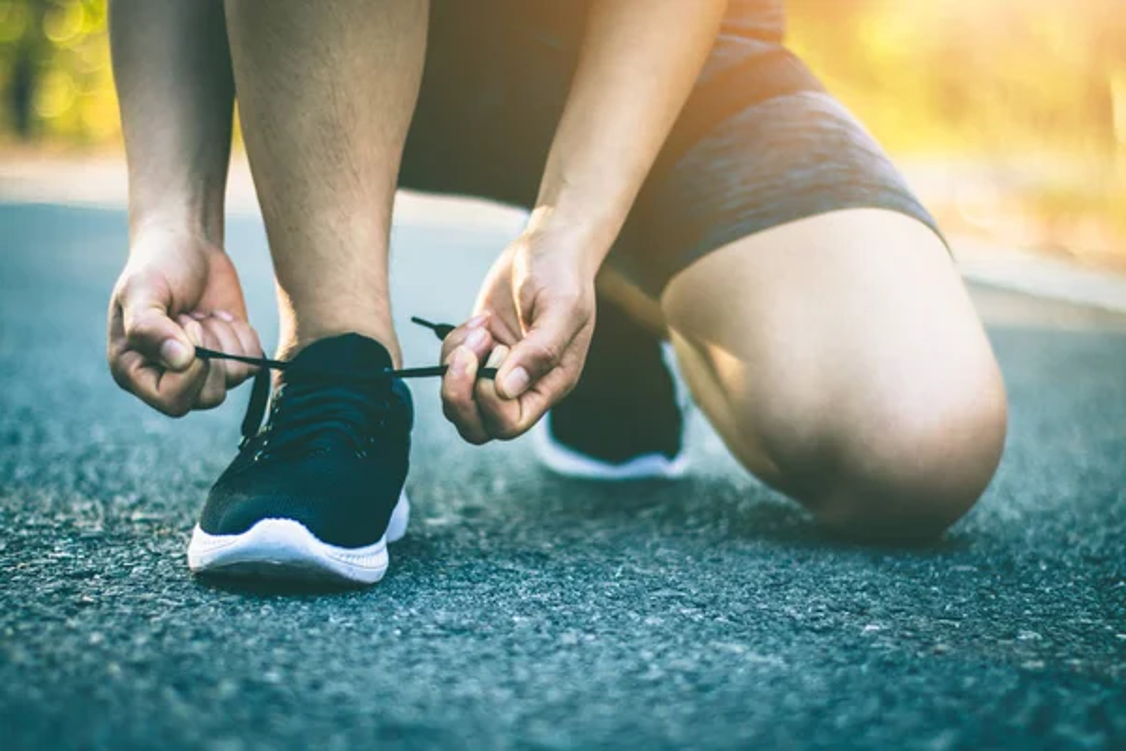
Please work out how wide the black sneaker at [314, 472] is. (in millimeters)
98 mm
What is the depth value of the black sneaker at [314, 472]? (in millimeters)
917 mm
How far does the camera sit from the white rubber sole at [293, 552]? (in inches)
34.8 in
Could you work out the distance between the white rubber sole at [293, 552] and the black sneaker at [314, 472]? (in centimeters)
5.1 cm
